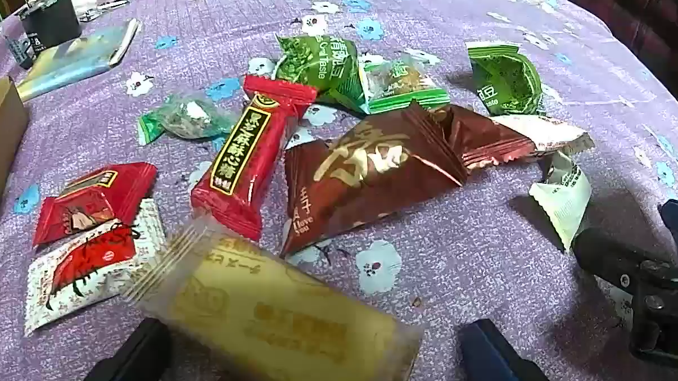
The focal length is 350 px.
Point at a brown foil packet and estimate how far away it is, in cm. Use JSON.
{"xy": [393, 160], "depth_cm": 10.2}
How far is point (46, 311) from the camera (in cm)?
10.2
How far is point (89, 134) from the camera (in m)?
0.164
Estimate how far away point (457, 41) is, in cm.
22.5
